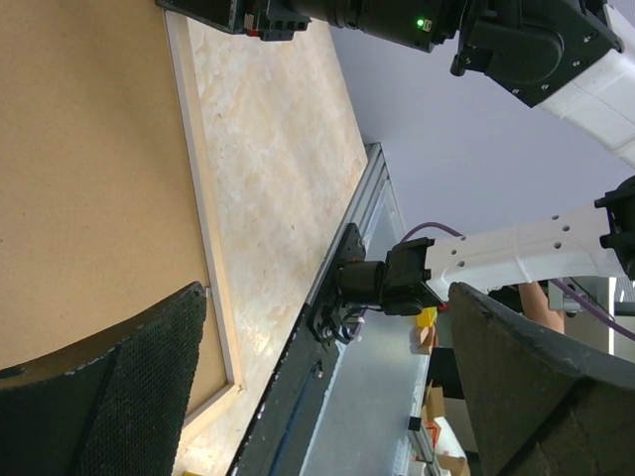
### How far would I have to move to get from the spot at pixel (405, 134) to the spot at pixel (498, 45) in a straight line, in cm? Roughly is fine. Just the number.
54

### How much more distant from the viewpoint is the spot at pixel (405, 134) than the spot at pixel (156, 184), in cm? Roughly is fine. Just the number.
45

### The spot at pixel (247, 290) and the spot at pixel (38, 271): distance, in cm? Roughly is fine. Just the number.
21

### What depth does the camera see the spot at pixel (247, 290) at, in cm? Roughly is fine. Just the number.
43

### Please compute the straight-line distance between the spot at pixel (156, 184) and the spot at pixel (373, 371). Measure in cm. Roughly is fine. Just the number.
53

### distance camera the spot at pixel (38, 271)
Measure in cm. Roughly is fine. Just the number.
25

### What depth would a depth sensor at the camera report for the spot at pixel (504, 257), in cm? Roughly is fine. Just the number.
45

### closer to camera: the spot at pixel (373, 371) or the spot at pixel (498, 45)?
spot at pixel (498, 45)

